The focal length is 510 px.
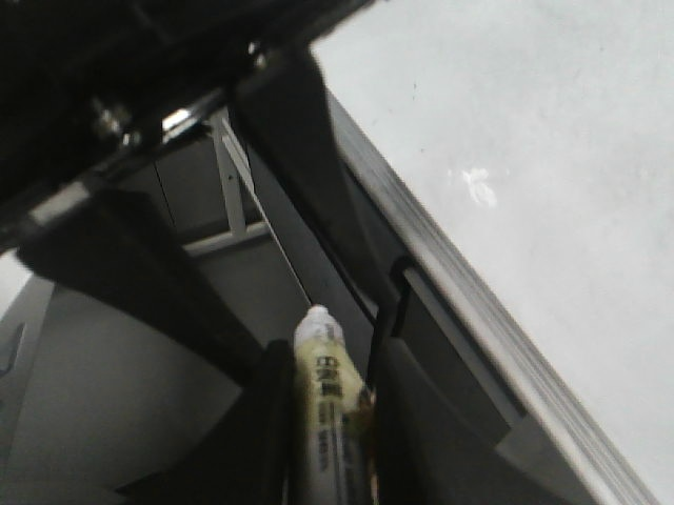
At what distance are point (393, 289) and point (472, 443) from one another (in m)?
0.088

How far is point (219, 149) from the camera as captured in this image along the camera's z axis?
105.1 centimetres

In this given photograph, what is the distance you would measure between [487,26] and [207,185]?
941mm

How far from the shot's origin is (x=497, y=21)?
0.904 feet

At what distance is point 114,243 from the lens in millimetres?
128

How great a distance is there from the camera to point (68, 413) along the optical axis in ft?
3.660

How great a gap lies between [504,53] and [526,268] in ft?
0.374

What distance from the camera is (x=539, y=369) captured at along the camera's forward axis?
227 millimetres

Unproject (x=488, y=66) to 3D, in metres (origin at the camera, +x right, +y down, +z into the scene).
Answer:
(0.078, -0.092, 0.274)

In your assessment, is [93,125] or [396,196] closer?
[93,125]

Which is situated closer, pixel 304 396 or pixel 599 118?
pixel 304 396

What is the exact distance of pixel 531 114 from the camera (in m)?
0.254

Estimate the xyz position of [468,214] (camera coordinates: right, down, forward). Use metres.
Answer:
(0.065, -0.014, 0.265)

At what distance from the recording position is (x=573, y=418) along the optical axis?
21.5 centimetres

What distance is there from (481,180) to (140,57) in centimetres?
19.1

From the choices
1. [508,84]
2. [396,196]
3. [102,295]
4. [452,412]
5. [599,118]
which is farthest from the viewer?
[396,196]

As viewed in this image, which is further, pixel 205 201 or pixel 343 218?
pixel 205 201

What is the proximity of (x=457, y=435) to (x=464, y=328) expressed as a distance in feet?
0.601

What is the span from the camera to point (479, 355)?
0.250 m

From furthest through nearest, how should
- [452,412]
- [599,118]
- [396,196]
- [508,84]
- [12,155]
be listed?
1. [396,196]
2. [508,84]
3. [599,118]
4. [12,155]
5. [452,412]

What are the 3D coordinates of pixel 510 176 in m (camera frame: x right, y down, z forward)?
(0.083, -0.032, 0.255)

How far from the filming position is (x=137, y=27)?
10.6cm

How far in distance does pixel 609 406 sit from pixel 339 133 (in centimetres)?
21.1
